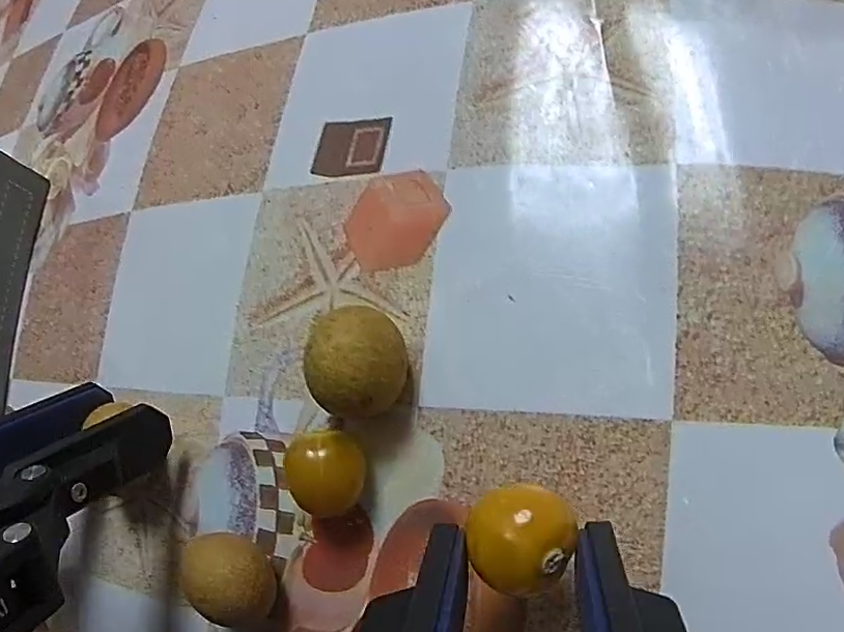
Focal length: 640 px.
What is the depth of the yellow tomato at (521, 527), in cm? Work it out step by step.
Physical size ≈ 2.2 cm
Opposite edges: (521, 483), (521, 599)
Size in pixels = 599 − 483 = 116 px
Distance from the camera = focal length × physical size ÷ size in pixels = 640 × 2.2 ÷ 116 = 12.1 cm
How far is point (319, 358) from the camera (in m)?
0.14
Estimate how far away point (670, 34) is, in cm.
16.2
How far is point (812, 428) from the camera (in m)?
0.14
